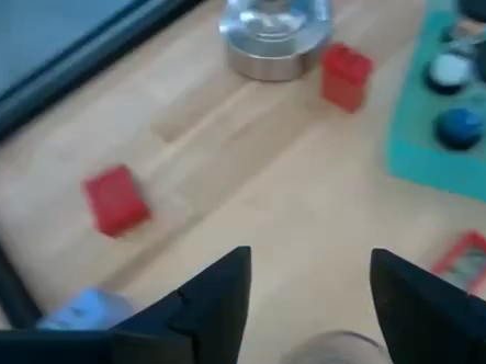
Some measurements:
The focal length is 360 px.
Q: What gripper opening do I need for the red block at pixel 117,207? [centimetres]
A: 4.5 cm
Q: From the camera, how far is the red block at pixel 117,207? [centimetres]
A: 33.1 cm
